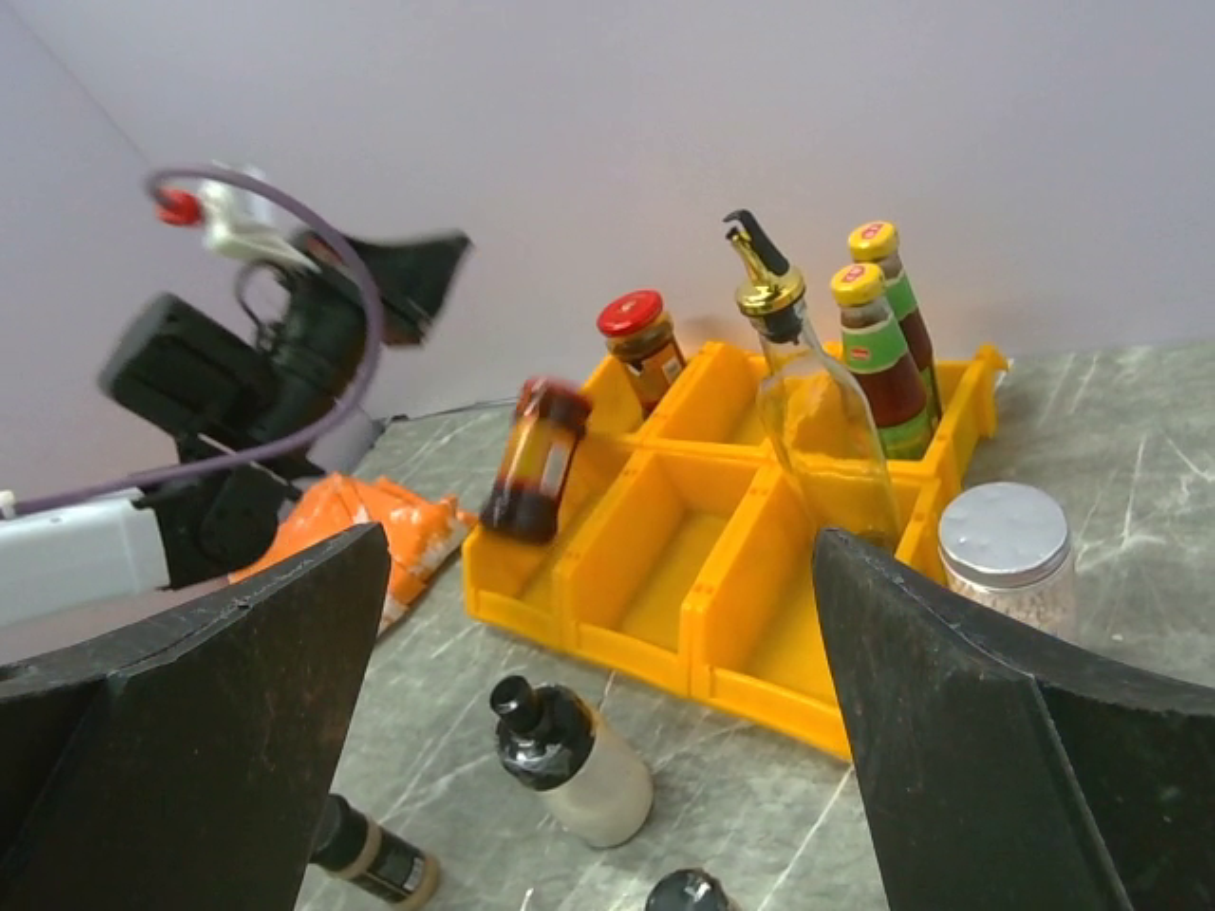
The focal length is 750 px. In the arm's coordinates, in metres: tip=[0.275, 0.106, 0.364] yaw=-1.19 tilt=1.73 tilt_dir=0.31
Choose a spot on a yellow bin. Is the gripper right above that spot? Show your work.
Yellow bin: pixel (570, 636)
Spot straight below the gripper: below the picture
Offset right in the picture ~ -0.189 m
Offset up in the picture ~ 0.241 m
Picture right, in the arm's axes = (cos(yaw), sin(yaw)) = (cos(-1.19), sin(-1.19)) = (0.372, -0.928)
Picture up, in the arm's axes = (-sin(yaw), cos(yaw)) = (0.928, 0.372)
Move = offset right * picture right + offset up * picture up = -0.189 * (0.372, -0.928) + 0.241 * (0.928, 0.372) = (0.153, 0.265) m
New position = tip + move = (0.275, 0.106) + (0.153, 0.265) = (0.428, 0.371) m
Distance to move = sqrt(0.153**2 + 0.265**2) = 0.306 m
Lined up (within 0.02 m)? 0.306 >= 0.02, so no
